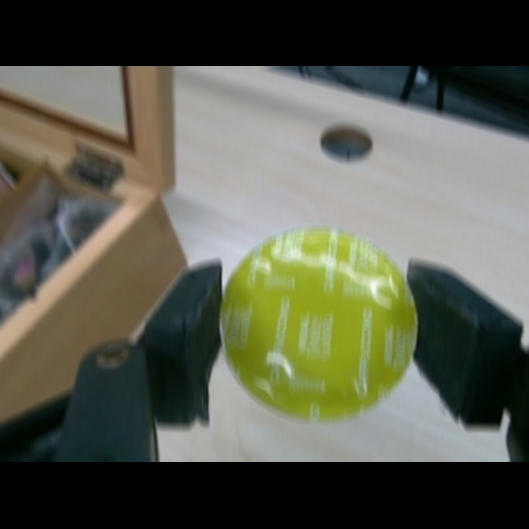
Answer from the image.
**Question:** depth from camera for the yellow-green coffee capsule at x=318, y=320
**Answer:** approximately 82 mm

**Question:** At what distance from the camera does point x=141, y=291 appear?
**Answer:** approximately 229 mm

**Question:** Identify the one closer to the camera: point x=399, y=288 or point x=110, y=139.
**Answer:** point x=399, y=288

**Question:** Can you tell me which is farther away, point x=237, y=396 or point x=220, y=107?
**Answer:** point x=220, y=107

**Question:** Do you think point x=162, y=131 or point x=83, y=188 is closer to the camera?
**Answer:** point x=162, y=131

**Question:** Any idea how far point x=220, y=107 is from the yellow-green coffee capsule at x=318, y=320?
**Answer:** approximately 346 mm

